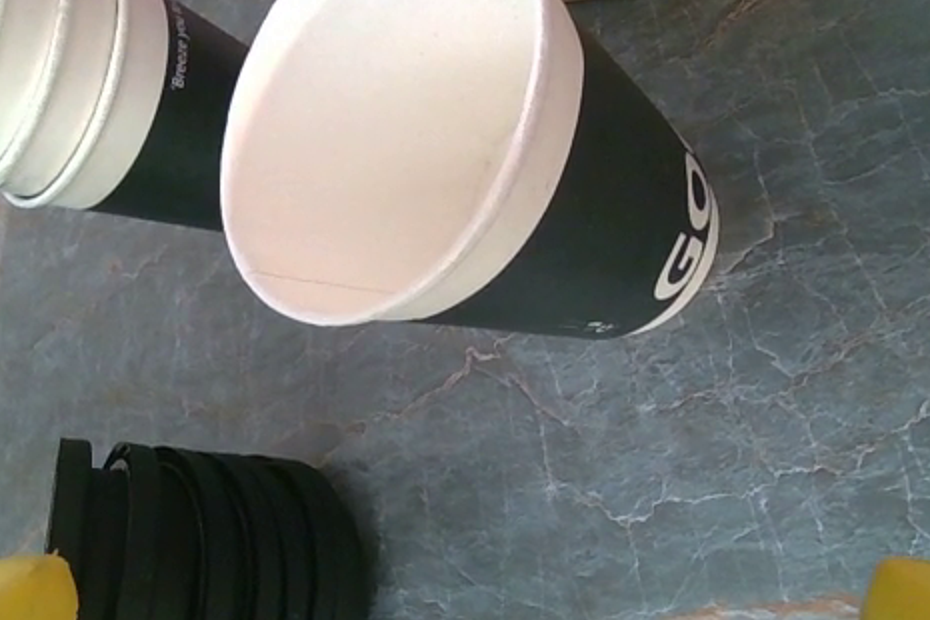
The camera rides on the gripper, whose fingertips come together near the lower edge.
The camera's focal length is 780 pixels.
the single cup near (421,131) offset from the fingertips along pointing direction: 12.3 cm
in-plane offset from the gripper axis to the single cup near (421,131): left by 1.2 cm, then up by 2.6 cm
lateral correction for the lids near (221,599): left
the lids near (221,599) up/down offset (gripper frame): down by 10.0 cm
